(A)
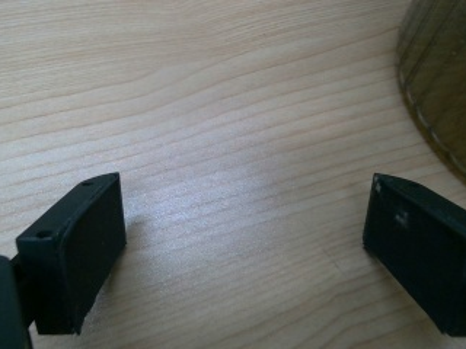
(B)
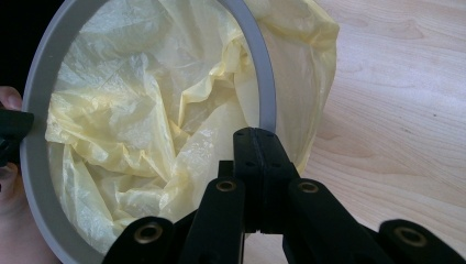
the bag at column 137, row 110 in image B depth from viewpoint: 23 centimeters
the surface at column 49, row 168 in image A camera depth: 11 centimeters
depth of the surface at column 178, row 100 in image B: 22 centimeters
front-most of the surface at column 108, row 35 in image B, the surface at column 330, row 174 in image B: the surface at column 108, row 35 in image B
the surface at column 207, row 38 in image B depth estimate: 19 centimeters
